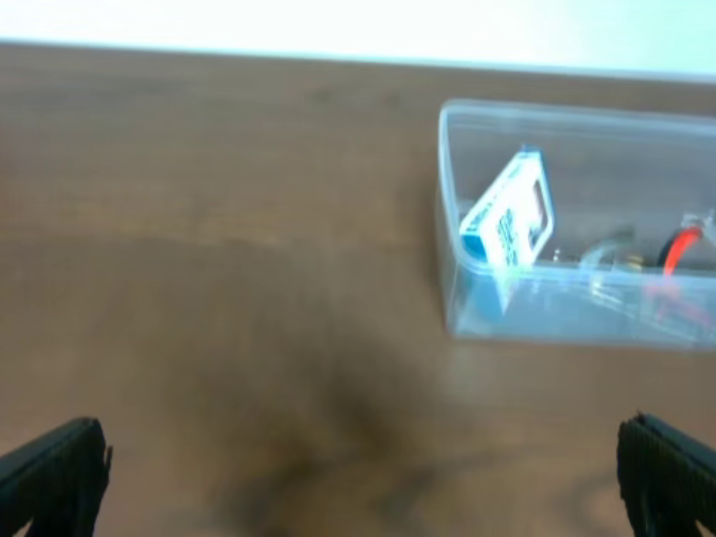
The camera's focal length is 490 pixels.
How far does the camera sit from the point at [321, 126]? Around 55.4 cm.
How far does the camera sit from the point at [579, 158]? Around 43.4 cm.
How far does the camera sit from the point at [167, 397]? Around 33.7 cm.
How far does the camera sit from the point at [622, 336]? Around 36.3 cm.
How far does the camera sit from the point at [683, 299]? Around 31.0 cm.
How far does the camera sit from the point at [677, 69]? Around 64.7 cm.
